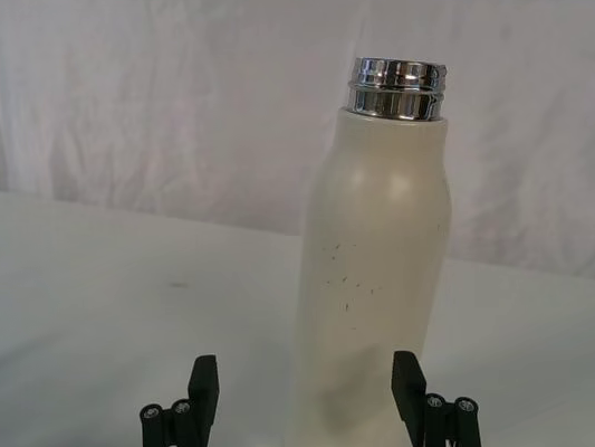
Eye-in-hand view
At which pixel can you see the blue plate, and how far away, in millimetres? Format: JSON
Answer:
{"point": null, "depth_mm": null}
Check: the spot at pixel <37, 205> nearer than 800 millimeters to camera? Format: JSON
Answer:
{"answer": true}
